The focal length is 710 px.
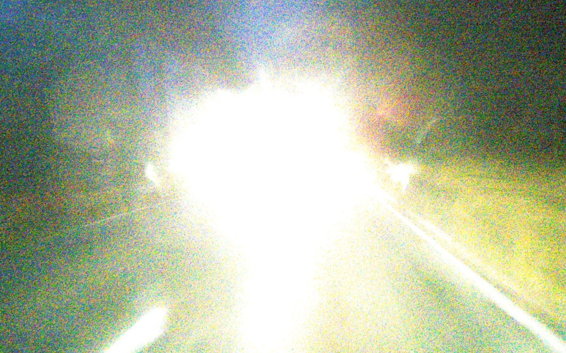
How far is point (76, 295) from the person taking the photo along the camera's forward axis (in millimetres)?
8002

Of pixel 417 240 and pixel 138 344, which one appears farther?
pixel 417 240

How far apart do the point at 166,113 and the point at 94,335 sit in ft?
140

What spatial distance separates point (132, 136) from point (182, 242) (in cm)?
2668

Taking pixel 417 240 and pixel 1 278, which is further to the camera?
pixel 417 240

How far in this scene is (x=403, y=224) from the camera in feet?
51.2

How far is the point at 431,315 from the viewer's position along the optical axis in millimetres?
6898

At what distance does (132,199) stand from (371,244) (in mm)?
14500

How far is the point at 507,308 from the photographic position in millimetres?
7295

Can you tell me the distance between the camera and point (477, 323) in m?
6.54

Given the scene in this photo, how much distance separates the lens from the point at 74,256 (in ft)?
36.1

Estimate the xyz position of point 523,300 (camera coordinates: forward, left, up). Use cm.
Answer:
(734, -251, -124)

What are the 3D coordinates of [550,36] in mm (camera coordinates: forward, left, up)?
(22281, -8595, 4317)

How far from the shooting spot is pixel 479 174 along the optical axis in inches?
1084

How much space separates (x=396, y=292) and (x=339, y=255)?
315 centimetres

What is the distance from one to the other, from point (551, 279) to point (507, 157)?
22151 mm

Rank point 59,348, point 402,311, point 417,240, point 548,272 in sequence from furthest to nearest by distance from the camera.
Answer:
point 417,240
point 548,272
point 402,311
point 59,348

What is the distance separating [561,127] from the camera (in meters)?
20.8

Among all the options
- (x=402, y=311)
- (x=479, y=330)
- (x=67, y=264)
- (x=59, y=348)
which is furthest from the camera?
(x=67, y=264)

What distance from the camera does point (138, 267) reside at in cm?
983

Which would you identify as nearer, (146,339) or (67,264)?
(146,339)

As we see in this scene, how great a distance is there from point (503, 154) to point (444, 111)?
10239 mm

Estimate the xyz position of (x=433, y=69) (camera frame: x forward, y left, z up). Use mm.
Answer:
(40680, -8737, 5929)
